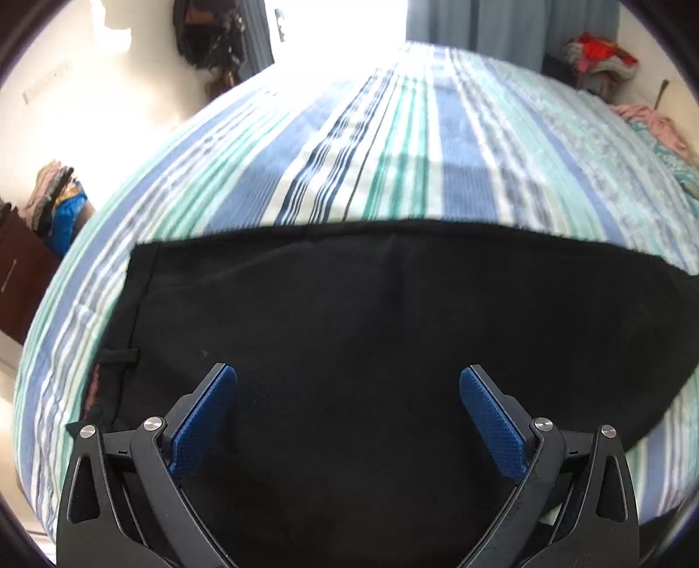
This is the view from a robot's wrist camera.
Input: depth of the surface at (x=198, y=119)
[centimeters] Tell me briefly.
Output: It's roughly 36.2 centimeters from the lens.
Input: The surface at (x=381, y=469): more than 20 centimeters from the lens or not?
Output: No.
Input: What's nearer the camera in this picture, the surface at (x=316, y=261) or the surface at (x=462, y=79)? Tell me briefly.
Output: The surface at (x=316, y=261), I think.
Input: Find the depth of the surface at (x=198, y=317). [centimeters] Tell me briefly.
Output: About 14.6 centimeters.
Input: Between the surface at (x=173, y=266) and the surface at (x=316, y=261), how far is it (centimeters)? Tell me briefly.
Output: Close to 11.1 centimeters.
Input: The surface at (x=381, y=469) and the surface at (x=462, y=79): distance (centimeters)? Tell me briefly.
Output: Roughly 70.9 centimeters.
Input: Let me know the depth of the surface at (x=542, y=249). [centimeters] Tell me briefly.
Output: I'd say 15.8 centimeters.
